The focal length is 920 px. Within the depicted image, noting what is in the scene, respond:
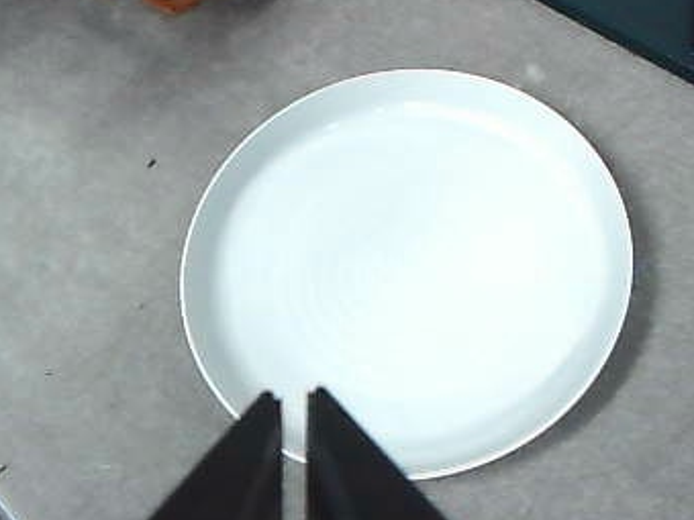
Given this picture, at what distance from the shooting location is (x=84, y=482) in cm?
38.3

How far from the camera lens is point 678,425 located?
1.142 ft

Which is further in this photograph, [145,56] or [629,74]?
[145,56]

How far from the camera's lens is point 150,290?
0.42 meters

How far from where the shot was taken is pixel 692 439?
345 mm

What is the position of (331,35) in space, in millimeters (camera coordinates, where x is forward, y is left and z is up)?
(459, 8, 114)

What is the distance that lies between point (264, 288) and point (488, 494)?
0.410ft

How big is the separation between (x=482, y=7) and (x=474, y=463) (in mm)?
226

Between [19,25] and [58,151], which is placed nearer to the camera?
[58,151]

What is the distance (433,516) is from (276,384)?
0.29m

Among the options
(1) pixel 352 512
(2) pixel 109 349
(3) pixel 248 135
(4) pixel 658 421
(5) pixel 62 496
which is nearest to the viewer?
(1) pixel 352 512

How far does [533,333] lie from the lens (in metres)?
0.37

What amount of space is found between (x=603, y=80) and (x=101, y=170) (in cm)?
24.3

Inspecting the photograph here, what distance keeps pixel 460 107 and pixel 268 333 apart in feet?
0.44

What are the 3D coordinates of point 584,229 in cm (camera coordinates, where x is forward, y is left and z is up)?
(38.1, -9.6, 1.3)

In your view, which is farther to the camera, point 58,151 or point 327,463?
point 58,151

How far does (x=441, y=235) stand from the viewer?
0.40 meters

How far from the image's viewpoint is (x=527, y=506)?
0.35m

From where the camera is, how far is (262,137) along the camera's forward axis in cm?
42.2

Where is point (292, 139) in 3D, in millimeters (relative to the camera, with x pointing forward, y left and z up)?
(426, 25, 56)

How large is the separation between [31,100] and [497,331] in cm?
27.8

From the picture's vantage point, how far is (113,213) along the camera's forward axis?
43.9 cm

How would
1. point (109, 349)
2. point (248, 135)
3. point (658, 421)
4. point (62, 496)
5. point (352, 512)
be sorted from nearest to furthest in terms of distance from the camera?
point (352, 512) → point (658, 421) → point (62, 496) → point (109, 349) → point (248, 135)
